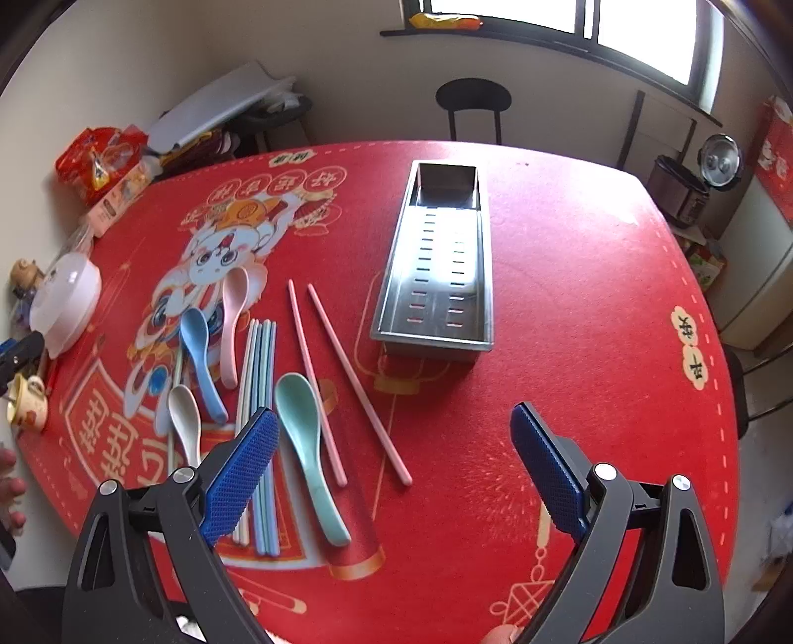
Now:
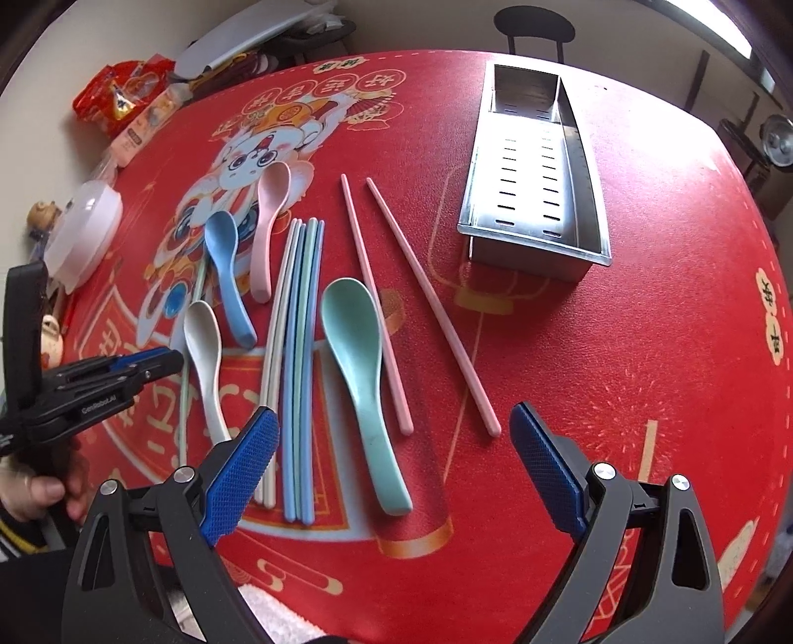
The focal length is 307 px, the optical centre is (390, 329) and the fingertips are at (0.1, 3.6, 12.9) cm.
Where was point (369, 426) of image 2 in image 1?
[313, 480]
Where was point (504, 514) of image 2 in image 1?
[423, 543]
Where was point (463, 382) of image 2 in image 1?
[382, 447]
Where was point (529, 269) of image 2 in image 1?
[432, 356]
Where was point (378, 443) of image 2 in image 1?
[321, 492]
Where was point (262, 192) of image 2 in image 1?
[226, 295]
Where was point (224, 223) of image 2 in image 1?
[196, 319]
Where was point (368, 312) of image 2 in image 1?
[309, 399]
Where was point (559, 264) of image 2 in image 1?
[454, 353]
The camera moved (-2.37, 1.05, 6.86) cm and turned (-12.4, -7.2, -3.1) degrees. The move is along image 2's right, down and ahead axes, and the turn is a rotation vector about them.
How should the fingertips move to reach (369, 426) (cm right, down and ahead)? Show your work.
Same point in image 1: (313, 480)
Lens distortion: too large to triangulate
Depth by eye ≈ 16.0 cm
Right of the camera ≈ -1.2 cm
Down from the camera ≈ 5.2 cm
Offset = (right, down, depth) − fingertips = (-1.2, 5.2, 16.0) − (0.1, 3.6, 12.9) = (-1.3, 1.6, 3.1) cm
Would the fingertips close on that exact spot? no
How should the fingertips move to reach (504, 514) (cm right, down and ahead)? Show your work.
Same point in image 1: (423, 543)
Lens distortion: too large to triangulate
Depth by eye ≈ 14.5 cm
Right of the camera ≈ 6.6 cm
Down from the camera ≈ 10.7 cm
Offset = (right, down, depth) − fingertips = (6.6, 10.7, 14.5) − (0.1, 3.6, 12.9) = (6.5, 7.1, 1.6) cm
Would the fingertips close on that exact spot? no
